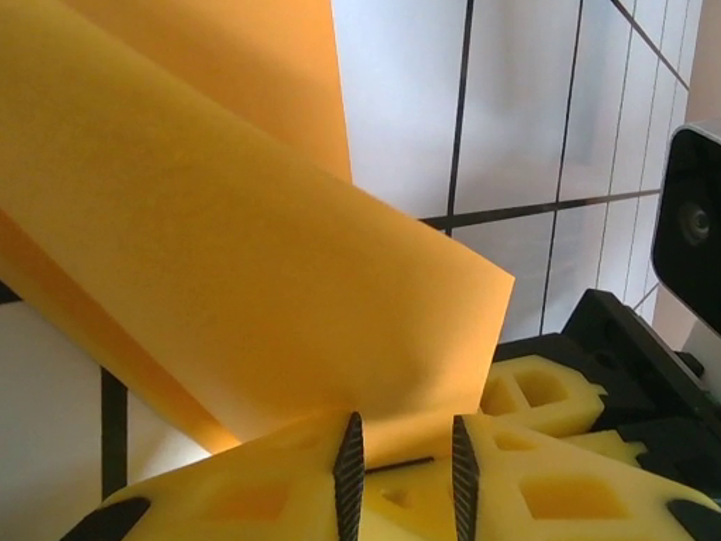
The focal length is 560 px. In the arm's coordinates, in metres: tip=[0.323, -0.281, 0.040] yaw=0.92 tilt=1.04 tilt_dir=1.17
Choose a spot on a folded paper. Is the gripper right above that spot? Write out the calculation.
Folded paper: pixel (235, 248)
Where the gripper would land: (371, 425)
Error right in the image ≈ -0.018 m
Error up in the image ≈ 0.035 m
Image right, in the arm's axes = (cos(yaw), sin(yaw)) = (cos(0.92), sin(0.92)) = (0.606, 0.796)
Image up, in the arm's axes = (-sin(yaw), cos(yaw)) = (-0.796, 0.606)
Move = error right * image right + error up * image up = -0.018 * (0.606, 0.796) + 0.035 * (-0.796, 0.606) = (-0.039, 0.007) m
Goal = tip + move = (0.323, -0.281) + (-0.039, 0.007) = (0.284, -0.274) m
Length of the move = sqrt((-0.039)^2 + 0.007^2) = 0.040 m
Lined up (within 0.02 m)? 0.040 >= 0.02, so no
